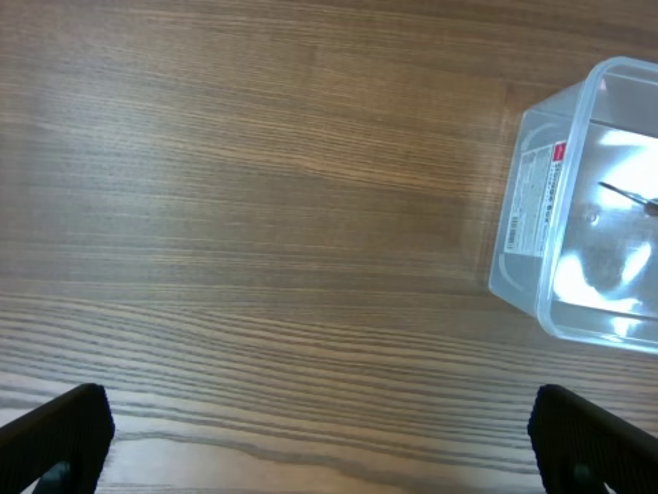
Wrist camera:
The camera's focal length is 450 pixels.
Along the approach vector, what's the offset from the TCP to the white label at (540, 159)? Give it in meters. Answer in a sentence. The remaining forward travel before the fingers are even with the white label at (540, 159) is 0.256 m.
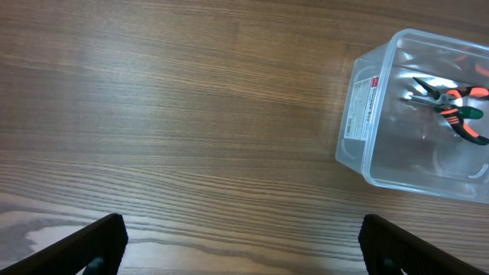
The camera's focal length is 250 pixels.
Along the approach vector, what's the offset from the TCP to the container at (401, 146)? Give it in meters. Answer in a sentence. The remaining forward travel before the fingers are even with the container at (401, 146) is 0.282 m.
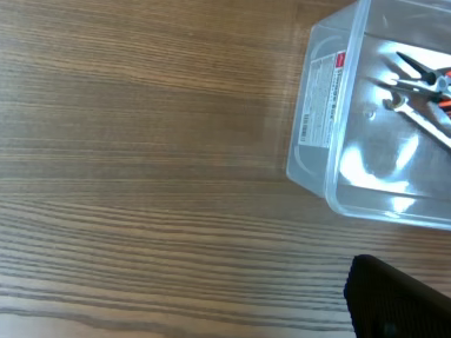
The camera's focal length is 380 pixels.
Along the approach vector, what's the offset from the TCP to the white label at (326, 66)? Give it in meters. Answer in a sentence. The remaining forward travel before the fingers are even with the white label at (326, 66) is 0.262 m.
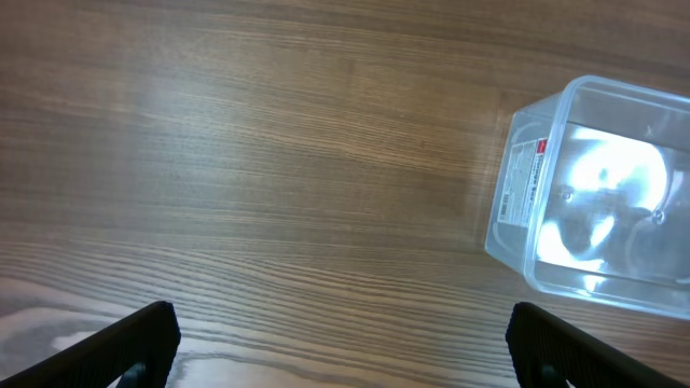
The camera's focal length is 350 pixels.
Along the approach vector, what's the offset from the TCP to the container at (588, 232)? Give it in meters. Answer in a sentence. The remaining forward travel before the fingers are even with the container at (588, 232) is 0.269 m.
